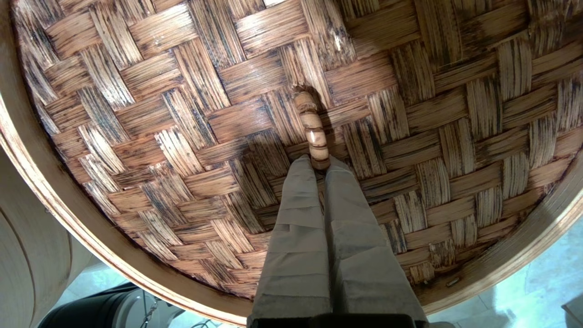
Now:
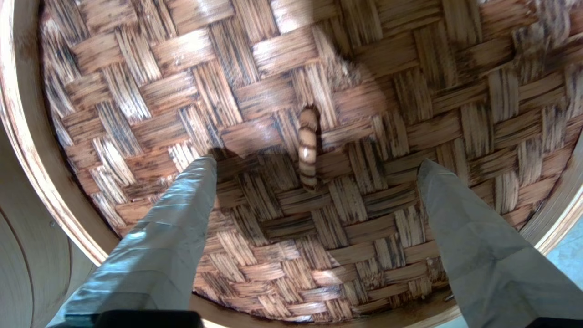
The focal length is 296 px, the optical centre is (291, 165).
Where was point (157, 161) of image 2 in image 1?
[144, 148]
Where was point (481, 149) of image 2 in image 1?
[488, 129]
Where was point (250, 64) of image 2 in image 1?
[234, 43]
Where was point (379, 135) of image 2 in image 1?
[376, 116]
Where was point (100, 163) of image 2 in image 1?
[88, 151]
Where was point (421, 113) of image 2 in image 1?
[422, 92]
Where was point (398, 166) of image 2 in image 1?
[398, 149]
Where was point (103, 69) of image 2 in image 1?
[81, 53]
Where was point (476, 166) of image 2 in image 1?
[483, 147]
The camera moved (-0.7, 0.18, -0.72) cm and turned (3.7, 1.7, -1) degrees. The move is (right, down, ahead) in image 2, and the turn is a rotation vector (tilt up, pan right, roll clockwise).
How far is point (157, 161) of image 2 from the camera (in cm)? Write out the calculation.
In image 1: (144, 148)
Lens distortion: small
Without the rotation = (144, 148) rotated by (-3.7, -1.7, 1) degrees = (133, 164)
Disparity in x = 133 − 157 = -24 px
Pixels from centre = 133 − 291 = -158 px
Depth = (focal length × move right − pixels from centre × move ahead) / disparity = (296 × (-0.7) − (-158) × (-0.72)) / (-24) = (-207.2 − 113.76) / (-24) = -320.96 / (-24) = 13.4 cm
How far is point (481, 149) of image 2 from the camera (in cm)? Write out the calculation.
In image 1: (488, 129)
Lens distortion: small
Without the rotation = (488, 129) rotated by (-3.7, -1.7, 1) degrees = (475, 152)
Disparity in x = 475 − 481 = -6 px, too small to triangulate
Estimated depth ≈ 13.4 cm
